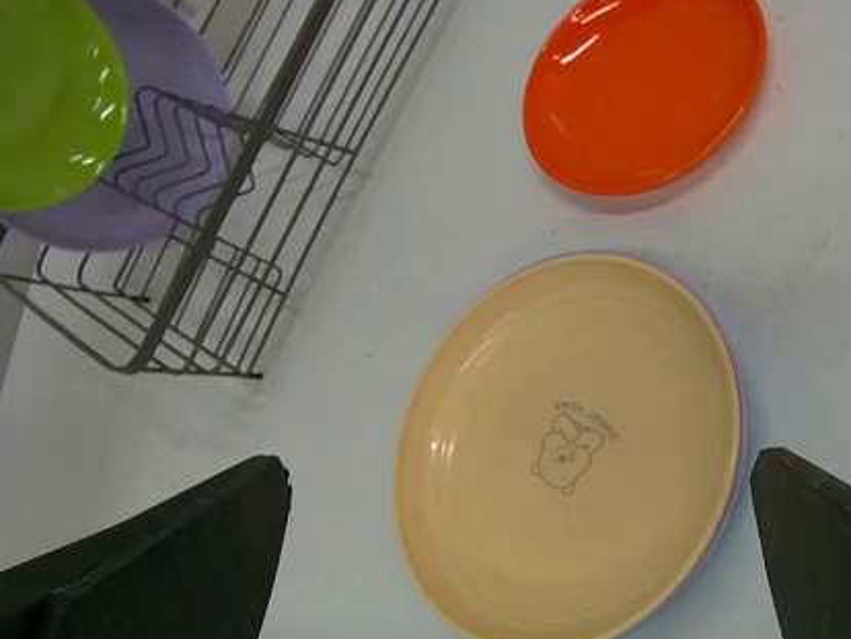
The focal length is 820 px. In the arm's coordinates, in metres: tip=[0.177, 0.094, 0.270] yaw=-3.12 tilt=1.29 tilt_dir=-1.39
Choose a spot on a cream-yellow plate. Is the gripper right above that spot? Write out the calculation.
Cream-yellow plate: pixel (568, 459)
Spot straight below the gripper: (826, 586)
Gap right in the picture ~ -0.113 m
Gap up in the picture ~ 0.068 m
Picture right, in the arm's axes = (cos(yaw), sin(yaw)) = (cos(-3.12), sin(-3.12)) = (-1.000, -0.022)
Picture up, in the arm's axes = (-sin(yaw), cos(yaw)) = (0.022, -1.000)
Move = gap right * picture right + gap up * picture up = -0.113 * (-1.000, -0.022) + 0.068 * (0.022, -1.000) = (0.114, -0.066) m
Goal = tip + move = (0.177, 0.094) + (0.114, -0.066) = (0.291, 0.028) m
Distance to move = sqrt(0.114**2 + (-0.066)**2) = 0.132 m
Lined up (within 0.02 m)? 0.132 >= 0.02, so no
